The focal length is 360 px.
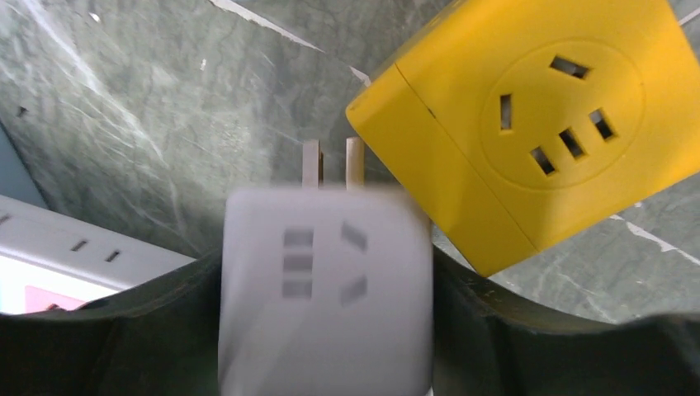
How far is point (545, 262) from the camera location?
0.509 feet

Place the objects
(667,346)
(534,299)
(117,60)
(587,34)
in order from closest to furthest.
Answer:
(667,346), (587,34), (117,60), (534,299)

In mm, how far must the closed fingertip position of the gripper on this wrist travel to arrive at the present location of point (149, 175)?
93

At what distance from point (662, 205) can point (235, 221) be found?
157 mm

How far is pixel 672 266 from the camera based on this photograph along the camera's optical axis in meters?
0.147

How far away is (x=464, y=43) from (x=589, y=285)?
140 mm

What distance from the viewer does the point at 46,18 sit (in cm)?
13.9

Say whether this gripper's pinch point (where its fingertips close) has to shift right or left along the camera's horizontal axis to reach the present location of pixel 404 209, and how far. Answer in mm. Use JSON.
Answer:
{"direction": "right", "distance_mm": 21}

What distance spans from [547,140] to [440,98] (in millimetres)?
24

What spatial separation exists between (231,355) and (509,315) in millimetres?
69

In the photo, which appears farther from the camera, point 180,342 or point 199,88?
point 199,88

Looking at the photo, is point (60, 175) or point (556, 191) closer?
point (556, 191)

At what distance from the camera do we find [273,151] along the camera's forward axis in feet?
0.493

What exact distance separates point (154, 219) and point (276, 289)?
0.373 ft

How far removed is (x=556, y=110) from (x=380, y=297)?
5.9cm

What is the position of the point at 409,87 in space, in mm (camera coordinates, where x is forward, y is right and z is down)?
(74, 12, -23)

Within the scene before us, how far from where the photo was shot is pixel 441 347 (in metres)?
0.099

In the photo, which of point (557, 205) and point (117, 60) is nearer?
point (557, 205)

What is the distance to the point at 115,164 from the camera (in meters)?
0.165

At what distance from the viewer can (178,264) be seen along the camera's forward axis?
15.1cm

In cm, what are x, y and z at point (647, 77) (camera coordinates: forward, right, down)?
(6.7, 5.6, -2.3)

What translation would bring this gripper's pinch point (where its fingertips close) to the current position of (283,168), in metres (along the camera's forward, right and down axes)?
(0.004, -0.022, -0.031)

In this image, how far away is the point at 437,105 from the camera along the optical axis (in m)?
0.074

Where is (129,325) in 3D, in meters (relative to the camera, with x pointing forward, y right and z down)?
(0.061, -0.038, 0.022)

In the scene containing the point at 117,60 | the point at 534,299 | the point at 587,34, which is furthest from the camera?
the point at 534,299

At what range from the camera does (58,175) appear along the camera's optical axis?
6.83 inches

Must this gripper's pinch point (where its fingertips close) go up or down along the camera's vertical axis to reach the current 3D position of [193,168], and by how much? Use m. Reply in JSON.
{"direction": "up", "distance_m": 0.032}
